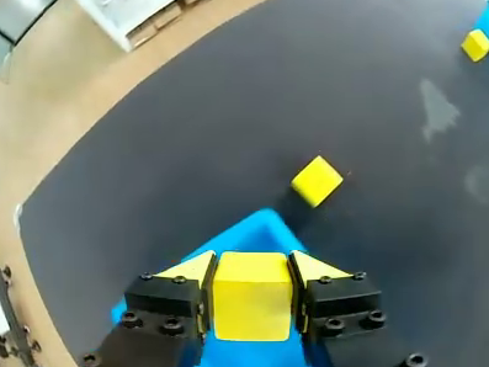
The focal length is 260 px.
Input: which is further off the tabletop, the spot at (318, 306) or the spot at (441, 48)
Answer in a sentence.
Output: It's the spot at (318, 306).
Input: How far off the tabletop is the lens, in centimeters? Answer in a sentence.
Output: It's 24.2 centimeters up.
